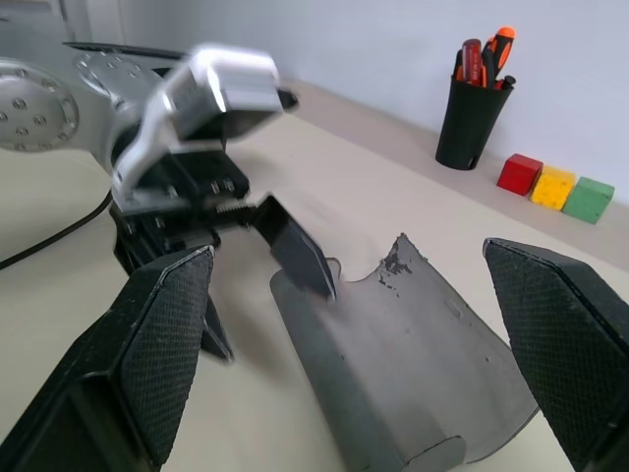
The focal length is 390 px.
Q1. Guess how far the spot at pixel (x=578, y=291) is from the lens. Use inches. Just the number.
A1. 2.7

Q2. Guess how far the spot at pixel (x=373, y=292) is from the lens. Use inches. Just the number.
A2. 11.6

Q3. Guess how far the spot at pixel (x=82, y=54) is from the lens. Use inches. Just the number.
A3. 8.7

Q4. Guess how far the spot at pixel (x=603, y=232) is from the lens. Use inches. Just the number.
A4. 17.3

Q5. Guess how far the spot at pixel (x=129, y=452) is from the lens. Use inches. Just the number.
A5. 2.4

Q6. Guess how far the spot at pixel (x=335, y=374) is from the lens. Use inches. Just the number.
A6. 8.3

